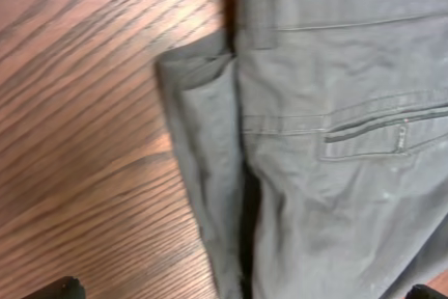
Prompt: If the image were flipped top to bottom before planning, on which side, left or right, would the pocket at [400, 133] appear?
Response: Right

Prompt: If a wipe transition reveals the image starting from the right edge, is the gripper revealed before or after the pocket?
Response: After

